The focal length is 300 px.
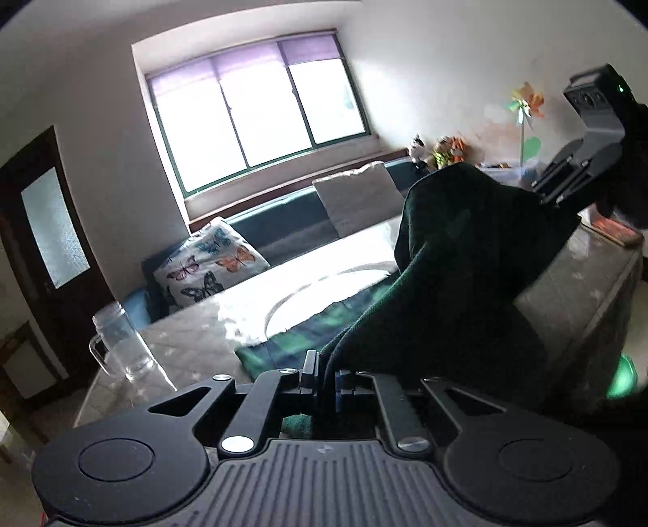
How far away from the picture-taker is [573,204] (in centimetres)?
18.2

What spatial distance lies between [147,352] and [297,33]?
3.279 m

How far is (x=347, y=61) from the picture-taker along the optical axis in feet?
8.535

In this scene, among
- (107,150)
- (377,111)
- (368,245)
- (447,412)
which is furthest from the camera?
(377,111)

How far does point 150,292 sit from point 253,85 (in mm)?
2183

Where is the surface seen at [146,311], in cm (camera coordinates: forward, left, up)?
(156.2, 107.1, -16.1)

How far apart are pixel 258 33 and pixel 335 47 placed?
0.891m

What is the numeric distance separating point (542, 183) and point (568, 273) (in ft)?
0.742

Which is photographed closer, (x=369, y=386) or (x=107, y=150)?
(x=369, y=386)

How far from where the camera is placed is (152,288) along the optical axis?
5.915 ft

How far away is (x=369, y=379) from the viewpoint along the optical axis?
0.113 metres

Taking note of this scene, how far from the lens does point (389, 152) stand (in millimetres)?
2612

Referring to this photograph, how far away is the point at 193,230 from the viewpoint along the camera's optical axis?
2231 mm

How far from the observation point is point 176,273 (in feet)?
5.488

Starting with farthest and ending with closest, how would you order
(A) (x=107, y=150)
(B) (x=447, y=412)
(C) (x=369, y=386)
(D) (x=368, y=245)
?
(A) (x=107, y=150)
(D) (x=368, y=245)
(C) (x=369, y=386)
(B) (x=447, y=412)

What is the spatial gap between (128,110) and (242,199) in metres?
1.345

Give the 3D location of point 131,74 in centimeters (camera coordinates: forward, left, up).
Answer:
(146.8, 144.4, 155.5)

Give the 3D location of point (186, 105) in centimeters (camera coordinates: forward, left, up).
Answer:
(228.2, 134.1, 170.9)

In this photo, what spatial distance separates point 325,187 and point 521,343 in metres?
1.954

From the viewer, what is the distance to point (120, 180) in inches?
67.31

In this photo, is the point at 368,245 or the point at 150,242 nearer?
the point at 368,245

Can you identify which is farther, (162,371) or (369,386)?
(162,371)

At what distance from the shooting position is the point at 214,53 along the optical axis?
2.156 meters
